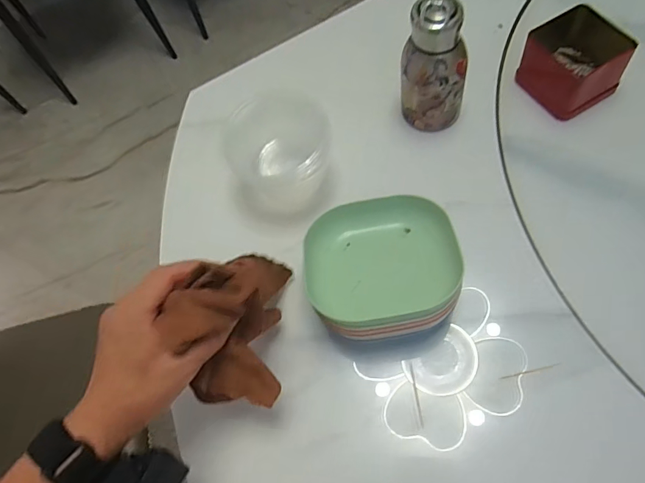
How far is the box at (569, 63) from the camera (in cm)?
51.1
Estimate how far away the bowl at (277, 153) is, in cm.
47.4
